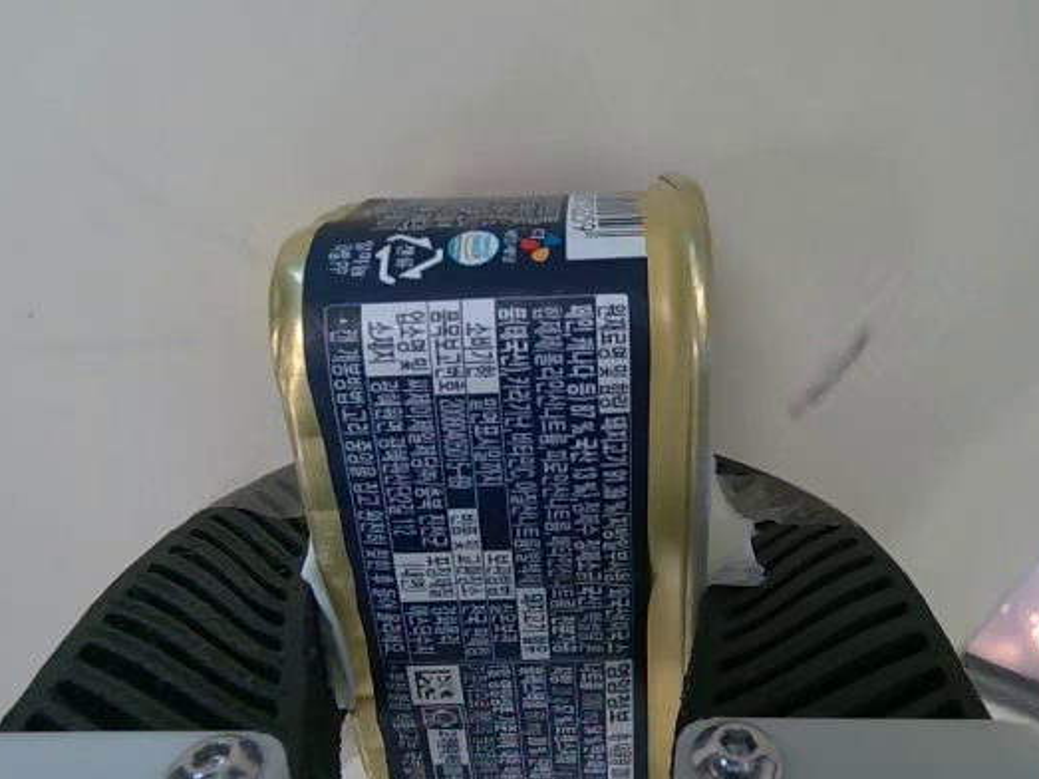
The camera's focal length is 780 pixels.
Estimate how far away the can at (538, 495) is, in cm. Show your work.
True span ≈ 4.5 cm
Opposite edges: (304, 500), (707, 492)
Apparent span = sqrt((707 - 304)^2 + (500 - 492)^2) = 403 px
Distance from the camera = focal length * true span / apparent span = 780 * 4.5 / 403 = 8.7 cm
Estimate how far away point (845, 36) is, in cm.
13.2
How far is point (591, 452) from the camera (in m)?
0.085
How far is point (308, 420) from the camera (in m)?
0.084
